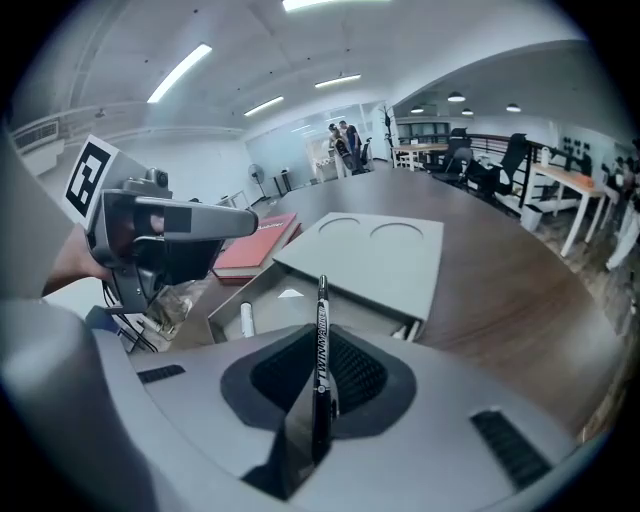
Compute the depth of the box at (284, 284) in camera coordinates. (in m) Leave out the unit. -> 0.260
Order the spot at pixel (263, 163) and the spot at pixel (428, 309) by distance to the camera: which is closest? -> spot at pixel (428, 309)
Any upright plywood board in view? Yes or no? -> no
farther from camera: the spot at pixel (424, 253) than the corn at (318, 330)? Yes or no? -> no corn in this image
